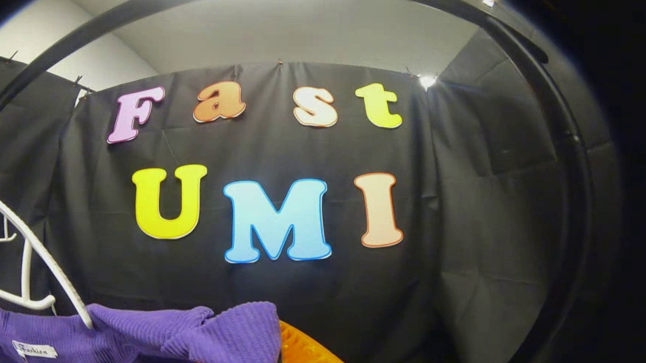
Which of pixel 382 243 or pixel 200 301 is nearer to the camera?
pixel 200 301

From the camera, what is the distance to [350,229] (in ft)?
2.705

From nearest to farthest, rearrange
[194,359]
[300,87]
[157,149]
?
[194,359] → [157,149] → [300,87]

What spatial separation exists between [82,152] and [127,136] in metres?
0.280

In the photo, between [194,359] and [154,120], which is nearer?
[194,359]

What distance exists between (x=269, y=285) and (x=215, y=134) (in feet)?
2.198

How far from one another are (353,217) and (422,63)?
302.1cm

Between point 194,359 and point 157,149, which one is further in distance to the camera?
point 157,149

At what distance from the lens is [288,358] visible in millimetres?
81

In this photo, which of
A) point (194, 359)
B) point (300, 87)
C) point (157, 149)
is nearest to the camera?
point (194, 359)

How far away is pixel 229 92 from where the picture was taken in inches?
36.94

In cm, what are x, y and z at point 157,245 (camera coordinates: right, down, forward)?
(-56.9, 24.2, 64.9)

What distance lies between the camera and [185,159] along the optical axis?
0.788m

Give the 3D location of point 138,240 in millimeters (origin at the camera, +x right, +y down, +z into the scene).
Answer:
(-652, 226, 633)

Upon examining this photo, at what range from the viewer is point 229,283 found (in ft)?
2.192

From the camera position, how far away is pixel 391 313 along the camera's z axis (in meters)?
0.770

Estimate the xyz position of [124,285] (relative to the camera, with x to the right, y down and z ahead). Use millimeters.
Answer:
(-693, 409, 547)

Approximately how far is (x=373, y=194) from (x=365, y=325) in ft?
1.859

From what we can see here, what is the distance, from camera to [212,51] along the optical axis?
2.256 meters

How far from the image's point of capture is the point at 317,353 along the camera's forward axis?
0.088 m

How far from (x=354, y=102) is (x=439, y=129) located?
1.328ft

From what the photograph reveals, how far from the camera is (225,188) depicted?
77.9cm

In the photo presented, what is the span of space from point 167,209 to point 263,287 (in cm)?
47.0
